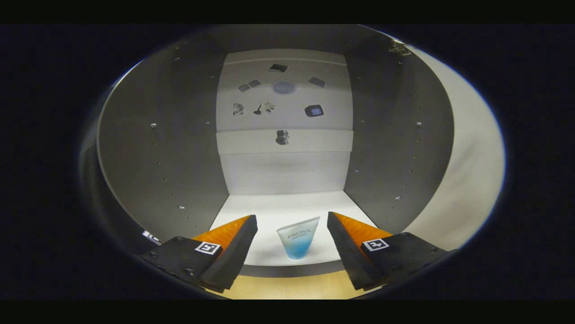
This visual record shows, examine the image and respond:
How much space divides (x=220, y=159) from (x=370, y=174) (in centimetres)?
40.1

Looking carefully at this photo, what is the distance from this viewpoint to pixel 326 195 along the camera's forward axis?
17.71 inches

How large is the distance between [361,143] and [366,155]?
4.0cm

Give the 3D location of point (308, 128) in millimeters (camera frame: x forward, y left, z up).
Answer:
(384, -46, 124)

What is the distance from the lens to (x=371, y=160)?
0.306 meters

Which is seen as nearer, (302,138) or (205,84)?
(205,84)

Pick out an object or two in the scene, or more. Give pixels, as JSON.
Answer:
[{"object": "cabinet", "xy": [161, 149]}, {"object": "blue-and-white cosmetic tube", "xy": [298, 243]}]

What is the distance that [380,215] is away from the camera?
0.859 ft

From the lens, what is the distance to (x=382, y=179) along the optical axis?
0.265 metres

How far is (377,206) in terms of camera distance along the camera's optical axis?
28.0 cm

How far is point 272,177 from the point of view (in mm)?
429

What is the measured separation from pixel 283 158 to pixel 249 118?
0.526 ft

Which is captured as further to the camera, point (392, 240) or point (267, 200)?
point (267, 200)

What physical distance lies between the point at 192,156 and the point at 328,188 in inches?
15.66

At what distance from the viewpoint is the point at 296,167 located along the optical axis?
1.387ft

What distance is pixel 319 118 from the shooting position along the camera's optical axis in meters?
0.376

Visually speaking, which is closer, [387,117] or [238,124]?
[387,117]

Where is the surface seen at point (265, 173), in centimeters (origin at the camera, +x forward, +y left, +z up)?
(42.3, 7.4, -1.9)
